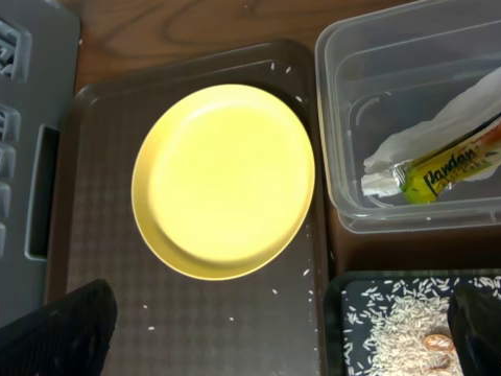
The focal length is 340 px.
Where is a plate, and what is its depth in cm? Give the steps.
Location: (223, 175)
Edge pixels: (178, 271), (267, 93)
Apparent size = √((267 - 178)² + (271 - 93)²) = 199 px
Real size ≈ 18.5 cm
Distance = focal length × real size / apparent size = 340 × 18.5 / 199 = 31.6 cm
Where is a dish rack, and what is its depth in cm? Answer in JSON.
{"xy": [13, 45], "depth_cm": 36.4}
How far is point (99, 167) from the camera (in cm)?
38.0
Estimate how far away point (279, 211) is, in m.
0.309
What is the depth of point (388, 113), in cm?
30.0
